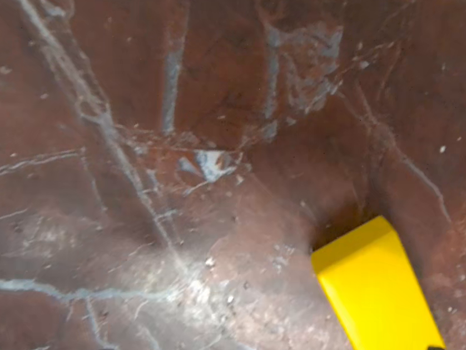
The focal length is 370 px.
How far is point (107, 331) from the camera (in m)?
0.13
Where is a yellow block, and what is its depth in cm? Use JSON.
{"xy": [363, 268], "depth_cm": 12.0}
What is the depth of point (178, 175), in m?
0.12
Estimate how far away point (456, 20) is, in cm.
11.8
